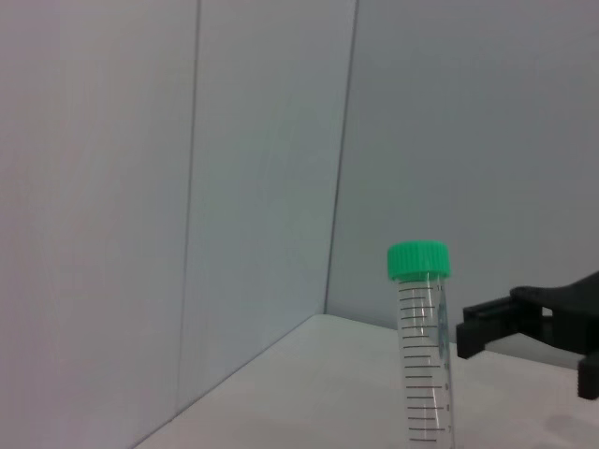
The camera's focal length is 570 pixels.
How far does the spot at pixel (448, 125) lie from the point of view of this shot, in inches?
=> 31.1 in
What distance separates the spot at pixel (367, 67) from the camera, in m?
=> 0.821 m
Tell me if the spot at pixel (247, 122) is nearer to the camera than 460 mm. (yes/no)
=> No
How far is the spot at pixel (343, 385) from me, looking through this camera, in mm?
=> 664 mm
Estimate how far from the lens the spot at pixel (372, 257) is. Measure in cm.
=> 86.6 cm
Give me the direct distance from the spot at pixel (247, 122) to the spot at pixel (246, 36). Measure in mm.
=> 82 mm
